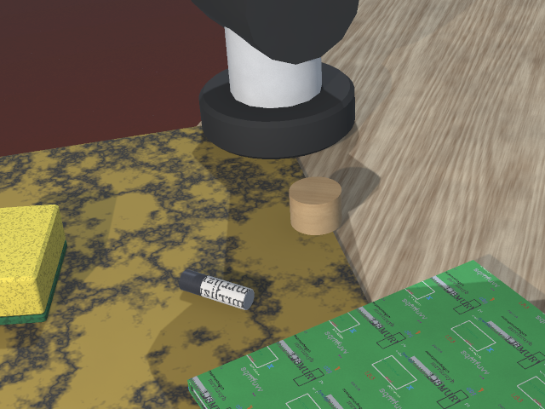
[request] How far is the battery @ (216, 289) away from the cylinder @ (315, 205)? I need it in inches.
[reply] 3.9
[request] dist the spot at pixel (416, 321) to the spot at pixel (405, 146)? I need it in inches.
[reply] 9.5
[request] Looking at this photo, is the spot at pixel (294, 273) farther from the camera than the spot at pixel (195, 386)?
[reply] Yep.
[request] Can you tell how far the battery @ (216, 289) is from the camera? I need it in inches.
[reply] 22.7
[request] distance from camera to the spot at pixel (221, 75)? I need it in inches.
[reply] 31.6
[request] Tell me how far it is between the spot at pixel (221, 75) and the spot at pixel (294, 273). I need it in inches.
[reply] 10.2
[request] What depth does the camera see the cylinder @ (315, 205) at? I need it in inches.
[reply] 24.8
